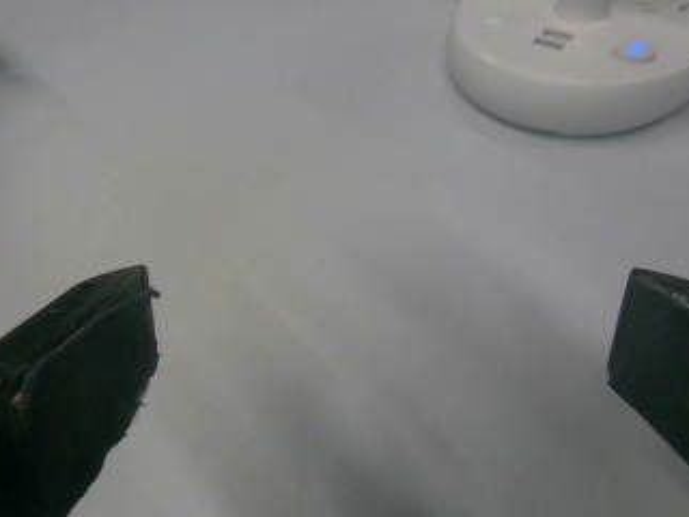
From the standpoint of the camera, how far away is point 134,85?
0.919 feet

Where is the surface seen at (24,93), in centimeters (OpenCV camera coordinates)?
(-20.2, -10.4, 28.8)

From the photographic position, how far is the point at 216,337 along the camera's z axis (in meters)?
0.171

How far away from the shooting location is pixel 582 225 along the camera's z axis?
18.3 centimetres

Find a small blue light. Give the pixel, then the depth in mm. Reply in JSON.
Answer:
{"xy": [636, 50], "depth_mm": 196}

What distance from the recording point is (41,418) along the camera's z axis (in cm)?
5.8

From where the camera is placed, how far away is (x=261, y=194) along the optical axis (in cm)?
21.2

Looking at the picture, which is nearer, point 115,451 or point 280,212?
point 115,451

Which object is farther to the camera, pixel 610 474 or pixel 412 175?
pixel 412 175

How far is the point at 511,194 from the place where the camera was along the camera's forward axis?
19.6 centimetres

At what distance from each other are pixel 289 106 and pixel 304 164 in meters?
0.048

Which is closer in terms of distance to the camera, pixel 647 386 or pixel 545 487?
pixel 647 386

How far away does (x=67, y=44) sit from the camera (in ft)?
1.052

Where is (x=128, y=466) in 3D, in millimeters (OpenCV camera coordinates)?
(-69, 66, 146)

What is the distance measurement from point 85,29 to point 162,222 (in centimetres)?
22.0

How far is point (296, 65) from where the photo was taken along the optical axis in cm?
27.2

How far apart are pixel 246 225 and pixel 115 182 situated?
7.9 cm

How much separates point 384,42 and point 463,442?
0.229m
